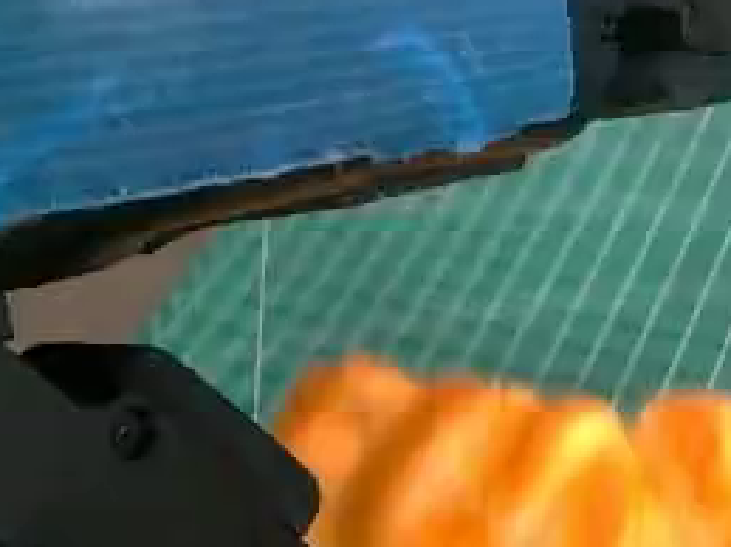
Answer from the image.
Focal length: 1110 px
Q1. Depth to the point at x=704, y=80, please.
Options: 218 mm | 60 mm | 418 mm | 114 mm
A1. 114 mm

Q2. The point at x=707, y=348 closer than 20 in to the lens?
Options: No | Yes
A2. Yes

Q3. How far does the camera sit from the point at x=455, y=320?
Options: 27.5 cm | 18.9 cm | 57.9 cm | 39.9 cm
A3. 27.5 cm

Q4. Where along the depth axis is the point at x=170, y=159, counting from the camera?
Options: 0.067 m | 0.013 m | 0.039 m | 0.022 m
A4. 0.067 m

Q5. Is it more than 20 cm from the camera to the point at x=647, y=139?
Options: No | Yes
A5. Yes

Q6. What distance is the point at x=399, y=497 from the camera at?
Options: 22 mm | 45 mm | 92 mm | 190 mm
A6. 190 mm

